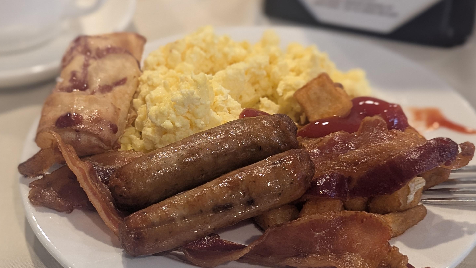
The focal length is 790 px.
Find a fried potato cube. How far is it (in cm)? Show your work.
Position in the image: (398, 198)
Endpoints: (369, 210), (424, 186)
Apparent span = sqrt((424 - 369)^2 + (210 - 186)^2) = 60 px
Actual span ≈ 3.0 cm
Distance = focal length * actual span / apparent span = 790 * 3.0 / 60 = 39.5 cm
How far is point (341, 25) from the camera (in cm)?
60.2
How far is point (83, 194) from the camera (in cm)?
40.3
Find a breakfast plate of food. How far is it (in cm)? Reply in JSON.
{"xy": [250, 174], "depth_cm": 37.7}
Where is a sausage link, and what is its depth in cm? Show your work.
Position in the image: (217, 203)
Endpoints: (121, 242), (313, 164)
Apparent span = sqrt((313 - 121)^2 + (242 - 164)^2) = 207 px
Actual span ≈ 9.8 cm
Distance = focal length * actual span / apparent span = 790 * 9.8 / 207 = 37.4 cm
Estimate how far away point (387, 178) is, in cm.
38.2
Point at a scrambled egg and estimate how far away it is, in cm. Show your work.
Position in the image: (223, 85)
Endpoints: (132, 103), (364, 71)
Apparent span = sqrt((364 - 132)^2 + (103 - 71)^2) = 234 px
Actual span ≈ 13.6 cm
Distance = focal length * actual span / apparent span = 790 * 13.6 / 234 = 45.9 cm
